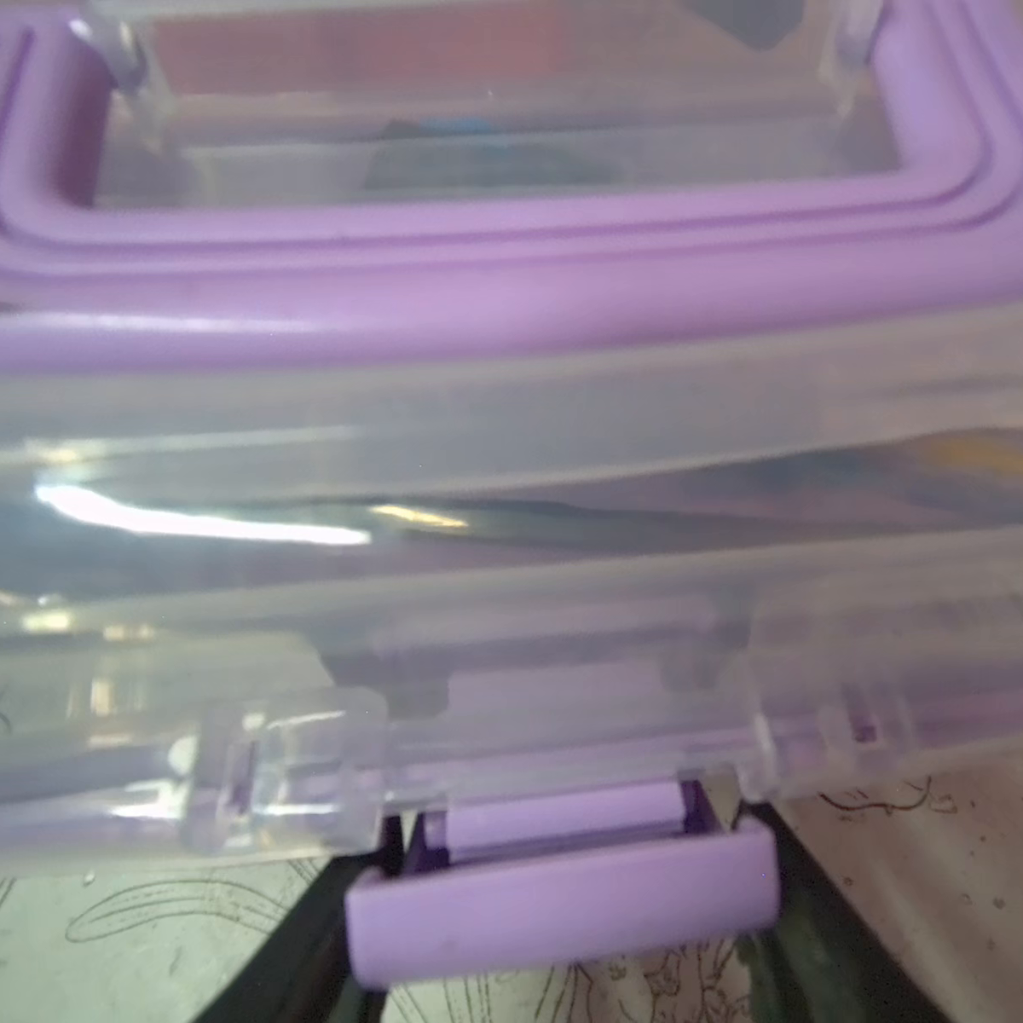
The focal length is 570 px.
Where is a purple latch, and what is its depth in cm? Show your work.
Pixel: (421, 910)
Endpoints: (347, 912), (774, 848)
Apparent size = √((774 − 347)² + (912 − 848)²) = 432 px
Real size ≈ 5.1 cm
Distance = focal length × real size ÷ apparent size = 570 × 5.1 ÷ 432 = 6.7 cm
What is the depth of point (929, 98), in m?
0.068
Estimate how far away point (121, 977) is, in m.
0.125
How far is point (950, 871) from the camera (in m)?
0.135
